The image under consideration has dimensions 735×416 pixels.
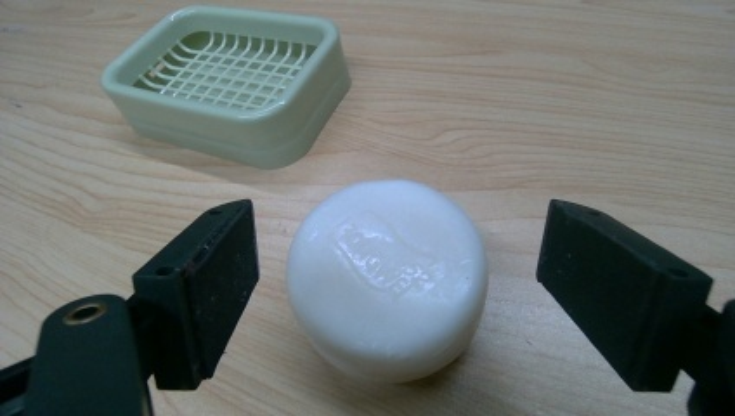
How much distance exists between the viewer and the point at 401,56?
233mm

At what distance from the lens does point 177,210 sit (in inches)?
7.31

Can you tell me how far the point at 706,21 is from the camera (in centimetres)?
21.4

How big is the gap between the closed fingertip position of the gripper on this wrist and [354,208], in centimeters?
2.0

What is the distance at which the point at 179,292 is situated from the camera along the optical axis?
0.06 metres

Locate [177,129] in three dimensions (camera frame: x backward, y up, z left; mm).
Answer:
(-195, 41, 98)

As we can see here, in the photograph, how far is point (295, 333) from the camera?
0.473ft

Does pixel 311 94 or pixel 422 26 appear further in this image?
pixel 422 26

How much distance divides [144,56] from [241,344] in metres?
0.18

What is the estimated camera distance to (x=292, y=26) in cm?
21.0

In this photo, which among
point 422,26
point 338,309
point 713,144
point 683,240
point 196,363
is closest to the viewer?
point 196,363

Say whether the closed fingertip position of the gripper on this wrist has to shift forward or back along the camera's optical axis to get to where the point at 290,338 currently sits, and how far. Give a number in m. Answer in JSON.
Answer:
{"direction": "forward", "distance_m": 0.031}

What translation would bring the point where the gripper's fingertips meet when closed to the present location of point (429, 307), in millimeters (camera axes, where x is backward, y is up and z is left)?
(6, -22, -9)

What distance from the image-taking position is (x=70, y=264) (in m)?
0.18

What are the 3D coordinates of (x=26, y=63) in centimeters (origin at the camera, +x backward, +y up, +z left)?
(-29.3, 11.3, 26.6)

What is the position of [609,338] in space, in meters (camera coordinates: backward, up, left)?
(-0.073, -0.026, -0.047)

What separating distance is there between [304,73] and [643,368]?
0.542 ft

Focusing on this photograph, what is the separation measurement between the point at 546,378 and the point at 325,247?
86 millimetres

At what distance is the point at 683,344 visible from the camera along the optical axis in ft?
0.21

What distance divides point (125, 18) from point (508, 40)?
1.004ft

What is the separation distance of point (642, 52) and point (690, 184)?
0.09 m

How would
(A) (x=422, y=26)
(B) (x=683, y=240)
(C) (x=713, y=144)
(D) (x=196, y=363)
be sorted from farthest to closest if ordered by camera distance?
(A) (x=422, y=26) → (C) (x=713, y=144) → (B) (x=683, y=240) → (D) (x=196, y=363)

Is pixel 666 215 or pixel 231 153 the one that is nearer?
pixel 666 215

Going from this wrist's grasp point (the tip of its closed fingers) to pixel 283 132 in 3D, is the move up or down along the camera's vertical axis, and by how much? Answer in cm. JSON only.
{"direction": "up", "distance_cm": 4.2}

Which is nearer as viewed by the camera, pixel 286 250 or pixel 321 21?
pixel 286 250

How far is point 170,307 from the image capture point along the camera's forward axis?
0.06 m

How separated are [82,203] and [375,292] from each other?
178mm
